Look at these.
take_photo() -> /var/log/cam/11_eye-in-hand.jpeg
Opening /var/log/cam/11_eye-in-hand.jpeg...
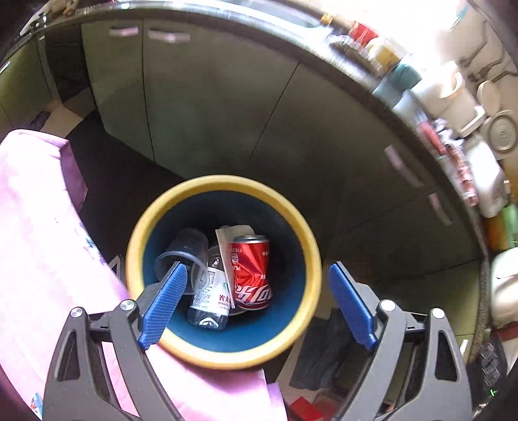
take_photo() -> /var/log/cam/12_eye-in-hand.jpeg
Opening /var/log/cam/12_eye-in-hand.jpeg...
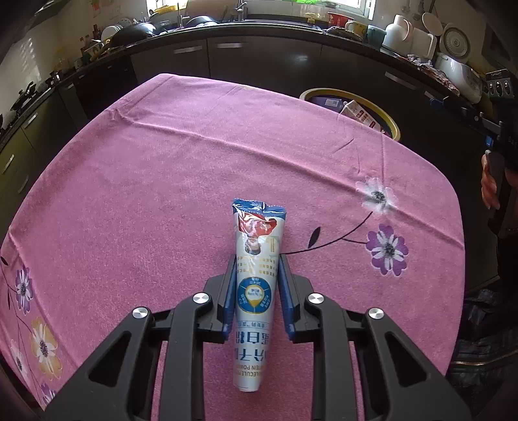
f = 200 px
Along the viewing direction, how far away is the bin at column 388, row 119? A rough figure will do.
Roughly 0.35 metres.
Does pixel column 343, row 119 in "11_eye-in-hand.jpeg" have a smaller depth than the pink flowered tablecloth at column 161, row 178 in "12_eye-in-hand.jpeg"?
Nope.
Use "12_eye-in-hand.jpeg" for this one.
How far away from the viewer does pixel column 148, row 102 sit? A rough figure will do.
Roughly 0.26 metres.
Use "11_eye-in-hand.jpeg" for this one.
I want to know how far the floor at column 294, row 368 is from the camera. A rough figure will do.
Roughly 0.76 metres.
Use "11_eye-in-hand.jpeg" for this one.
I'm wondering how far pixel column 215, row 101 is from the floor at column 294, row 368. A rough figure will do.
Roughly 1.14 metres.
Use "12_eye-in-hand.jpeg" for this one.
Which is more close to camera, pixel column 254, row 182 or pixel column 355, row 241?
Pixel column 355, row 241.
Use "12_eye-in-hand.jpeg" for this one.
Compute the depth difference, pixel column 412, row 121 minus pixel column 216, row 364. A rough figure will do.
Roughly 0.46 metres.
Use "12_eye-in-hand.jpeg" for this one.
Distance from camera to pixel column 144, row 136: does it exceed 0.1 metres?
Yep.
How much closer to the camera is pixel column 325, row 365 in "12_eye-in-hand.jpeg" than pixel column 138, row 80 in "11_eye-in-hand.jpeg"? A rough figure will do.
0.38 metres.
